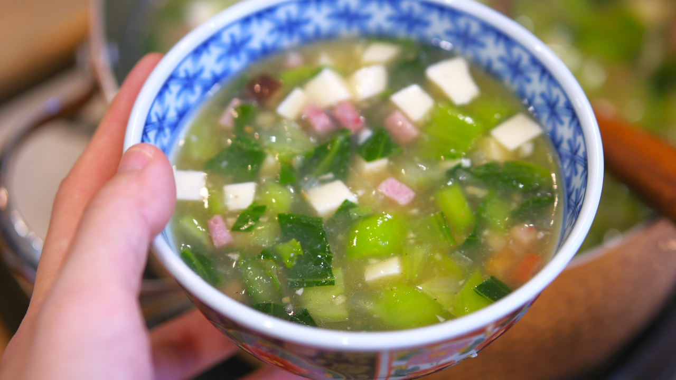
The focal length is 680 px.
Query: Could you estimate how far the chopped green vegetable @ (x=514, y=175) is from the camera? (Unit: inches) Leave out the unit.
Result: 6.7
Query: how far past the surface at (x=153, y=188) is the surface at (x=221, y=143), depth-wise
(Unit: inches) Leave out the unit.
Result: 1.5
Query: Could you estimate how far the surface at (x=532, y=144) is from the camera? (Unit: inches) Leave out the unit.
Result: 6.9
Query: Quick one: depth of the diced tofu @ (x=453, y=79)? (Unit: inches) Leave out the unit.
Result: 7.3
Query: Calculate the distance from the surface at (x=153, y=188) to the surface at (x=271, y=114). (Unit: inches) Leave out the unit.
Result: 2.1
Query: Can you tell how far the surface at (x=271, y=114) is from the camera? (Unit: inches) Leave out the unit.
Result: 7.2
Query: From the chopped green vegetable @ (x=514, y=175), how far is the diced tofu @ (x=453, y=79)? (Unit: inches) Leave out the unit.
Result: 1.3
